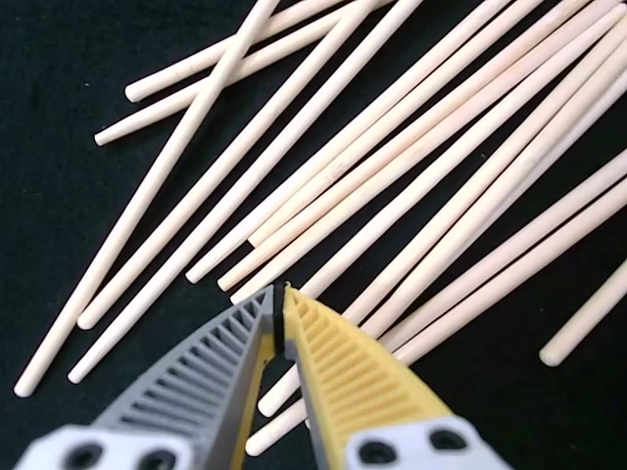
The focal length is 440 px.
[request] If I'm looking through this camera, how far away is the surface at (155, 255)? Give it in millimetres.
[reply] Roughly 146 mm.
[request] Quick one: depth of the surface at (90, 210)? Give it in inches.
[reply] Roughly 6.2 in.
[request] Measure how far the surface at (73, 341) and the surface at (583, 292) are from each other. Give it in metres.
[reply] Roughly 0.160 m.
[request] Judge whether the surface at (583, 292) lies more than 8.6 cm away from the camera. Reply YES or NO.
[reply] YES.
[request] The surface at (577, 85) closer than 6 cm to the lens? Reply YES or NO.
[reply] NO.
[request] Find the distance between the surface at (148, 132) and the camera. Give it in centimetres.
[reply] Roughly 15.7 cm.
